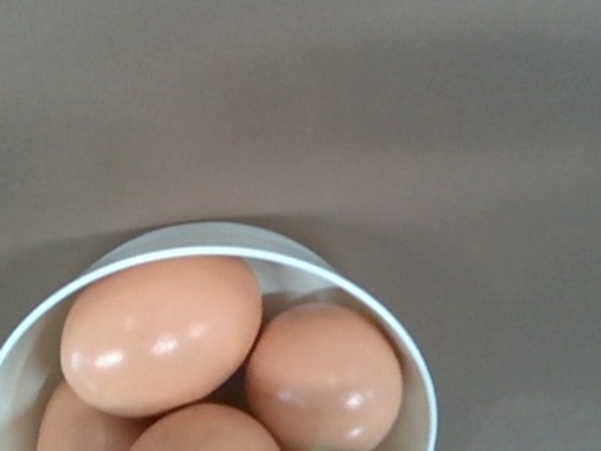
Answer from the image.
The distance from the camera to the bowl at (404, 358) comes out to 17 cm.
Pixel (303, 427) lies at a distance from the bowl at (404, 358) of about 3 cm.
As far as I can tell, pixel (541, 434) is 24 cm from the camera.
In camera coordinates, pixel (560, 133) has a depth of 19 cm.
The camera is separated from pixel (192, 82) by 18 cm.
The z-distance from the camera to pixel (42, 4) is 17 cm.
Straight-line distance, pixel (192, 82) to pixel (541, 434): 17 cm.
